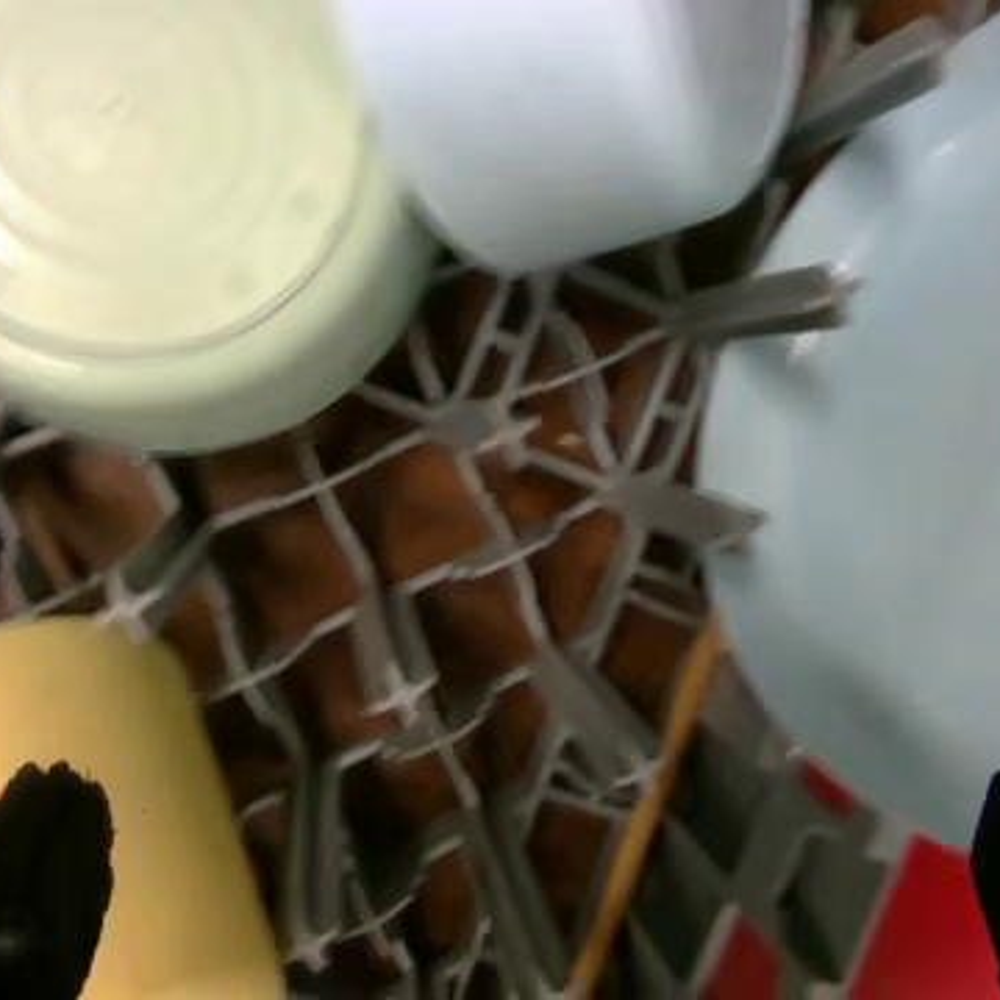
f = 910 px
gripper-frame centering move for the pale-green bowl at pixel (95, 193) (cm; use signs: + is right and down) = [-7.3, -5.3]
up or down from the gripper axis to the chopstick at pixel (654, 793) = down
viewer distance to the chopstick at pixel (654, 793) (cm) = 26.6
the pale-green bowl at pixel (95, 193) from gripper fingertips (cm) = 12.3
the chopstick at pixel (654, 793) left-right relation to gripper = right
